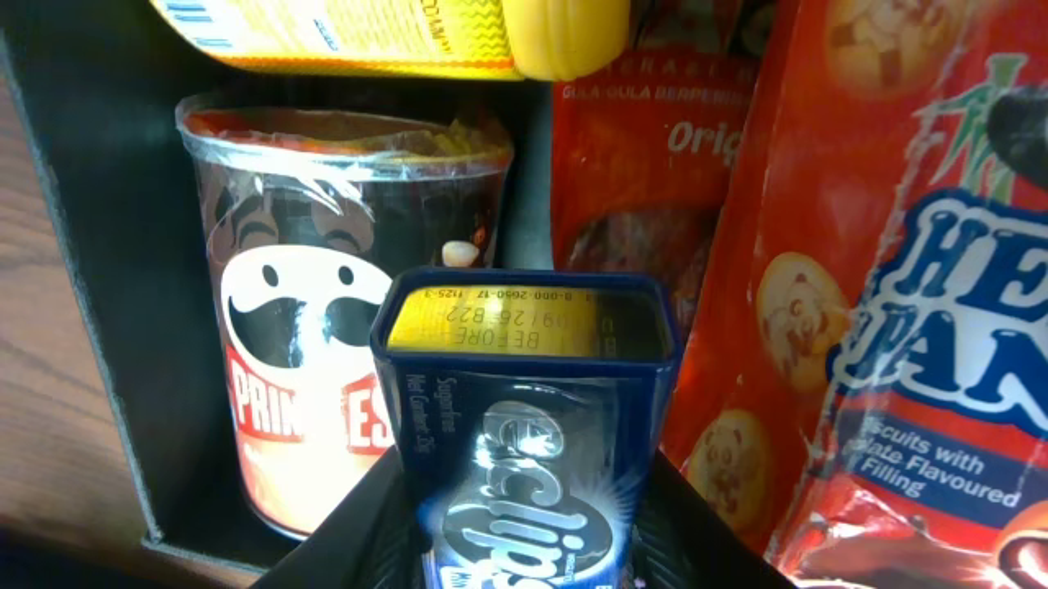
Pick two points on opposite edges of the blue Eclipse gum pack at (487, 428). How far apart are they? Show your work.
True size ≈ 3.4 cm
Edges: (395, 428), (657, 428)
Apparent size = 657 - 395 = 262 px
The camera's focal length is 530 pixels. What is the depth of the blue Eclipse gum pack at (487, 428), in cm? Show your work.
Distance = focal length · true size / apparent size = 530 · 3.4 / 262 = 6.9 cm
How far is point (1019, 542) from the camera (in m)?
0.073
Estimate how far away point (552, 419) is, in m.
0.067
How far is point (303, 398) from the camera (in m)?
0.119
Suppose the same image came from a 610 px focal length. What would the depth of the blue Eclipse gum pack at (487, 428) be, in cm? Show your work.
Distance = focal length · true size / apparent size = 610 · 3.4 / 262 = 7.9 cm
